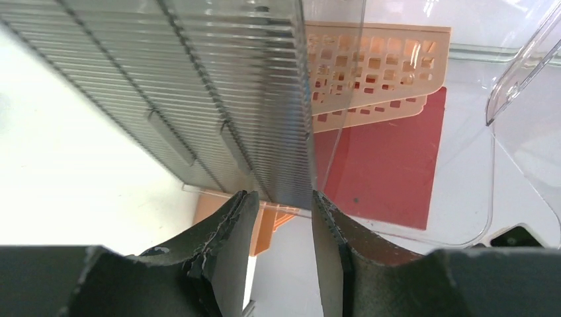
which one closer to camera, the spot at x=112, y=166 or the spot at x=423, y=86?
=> the spot at x=112, y=166
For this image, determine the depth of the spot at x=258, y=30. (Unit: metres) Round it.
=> about 0.11 m
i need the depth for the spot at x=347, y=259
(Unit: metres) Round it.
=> about 0.07 m
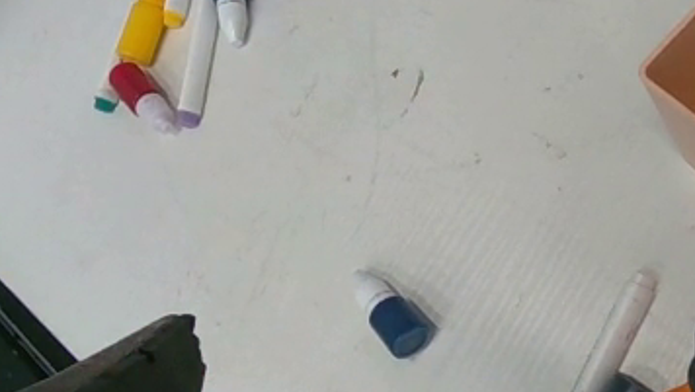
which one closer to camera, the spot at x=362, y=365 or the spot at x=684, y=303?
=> the spot at x=684, y=303
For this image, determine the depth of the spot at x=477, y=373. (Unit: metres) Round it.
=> about 0.37 m
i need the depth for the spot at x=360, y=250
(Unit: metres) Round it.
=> about 0.42 m
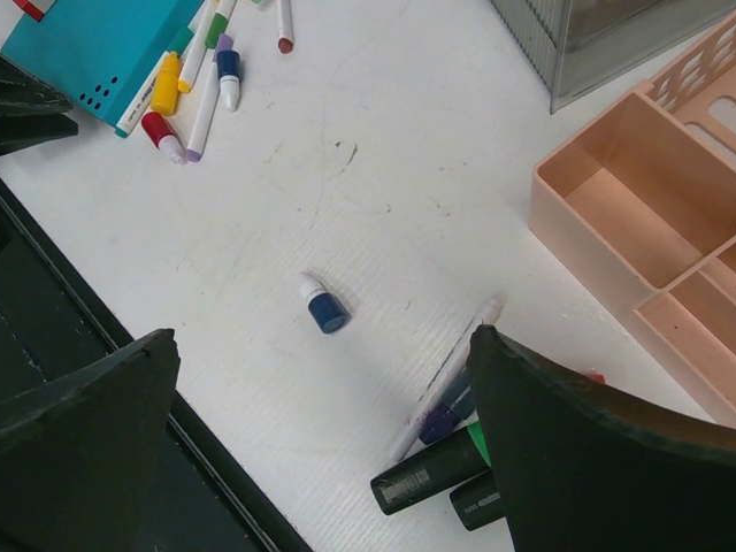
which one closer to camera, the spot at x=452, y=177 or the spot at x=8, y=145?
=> the spot at x=452, y=177
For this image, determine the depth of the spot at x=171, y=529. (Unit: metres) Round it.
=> about 0.36 m
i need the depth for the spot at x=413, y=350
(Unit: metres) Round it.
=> about 0.34 m
